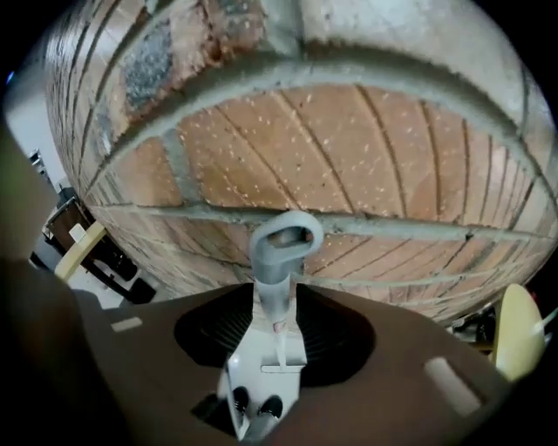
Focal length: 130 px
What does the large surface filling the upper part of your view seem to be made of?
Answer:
It seems to be made of bricks with mortar between them.
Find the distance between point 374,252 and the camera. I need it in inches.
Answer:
2.5 inches.
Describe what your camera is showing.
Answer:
A wide-angle view of a brick surface close up, with a grey looped object in front of it and the dark gripper at the bottom.
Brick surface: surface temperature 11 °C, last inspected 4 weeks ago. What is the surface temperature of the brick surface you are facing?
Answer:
11 °C
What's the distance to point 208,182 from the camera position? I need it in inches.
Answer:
2.4 inches.
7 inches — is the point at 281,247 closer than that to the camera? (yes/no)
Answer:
Yes.
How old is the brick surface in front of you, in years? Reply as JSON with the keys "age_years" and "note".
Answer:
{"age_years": null, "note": "The age can't be told from the photo."}
